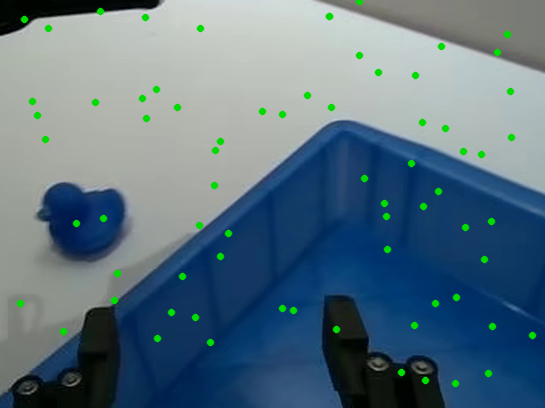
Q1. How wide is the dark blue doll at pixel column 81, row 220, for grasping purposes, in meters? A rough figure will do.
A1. 0.05 m.

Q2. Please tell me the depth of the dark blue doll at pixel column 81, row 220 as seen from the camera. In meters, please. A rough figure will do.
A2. 0.37 m.

